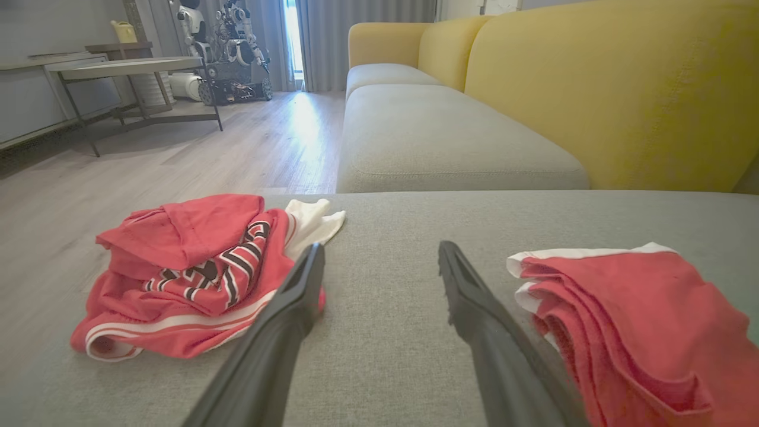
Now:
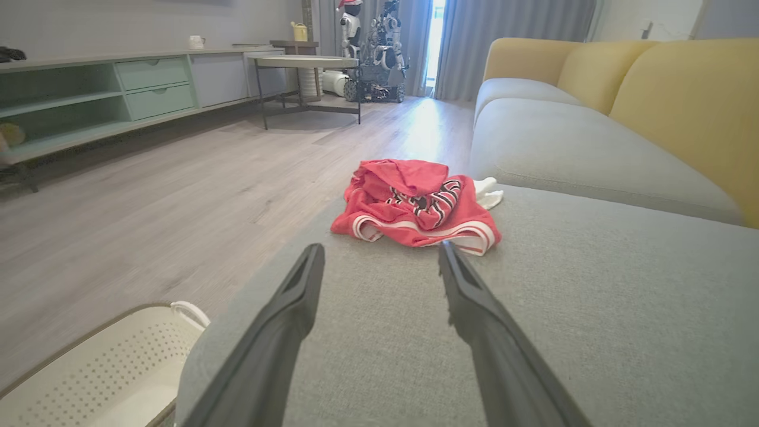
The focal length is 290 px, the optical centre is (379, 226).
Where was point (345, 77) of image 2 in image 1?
[197, 78]
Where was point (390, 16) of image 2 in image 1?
[236, 7]
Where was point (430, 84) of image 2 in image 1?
[299, 77]
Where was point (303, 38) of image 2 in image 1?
[131, 39]
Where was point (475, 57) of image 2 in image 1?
[338, 44]
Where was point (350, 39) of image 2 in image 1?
[194, 35]
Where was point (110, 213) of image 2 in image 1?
out of view
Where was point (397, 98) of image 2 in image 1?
[265, 96]
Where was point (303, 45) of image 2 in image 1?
[131, 48]
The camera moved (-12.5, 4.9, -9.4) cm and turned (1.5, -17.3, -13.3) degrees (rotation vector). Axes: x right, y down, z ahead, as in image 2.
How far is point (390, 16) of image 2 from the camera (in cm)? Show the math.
In image 1: (236, 7)
Lens distortion: too large to triangulate
Estimated depth ≈ 308.5 cm
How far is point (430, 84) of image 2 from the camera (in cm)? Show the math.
In image 1: (299, 77)
Lens distortion: small
Corrected for the turn = (299, 77) rotated by (-1.5, 17.3, 13.3) degrees = (422, 85)
Parallax in x = 422 − 430 = -8 px, too small to triangulate
Estimated depth ≈ 364.3 cm
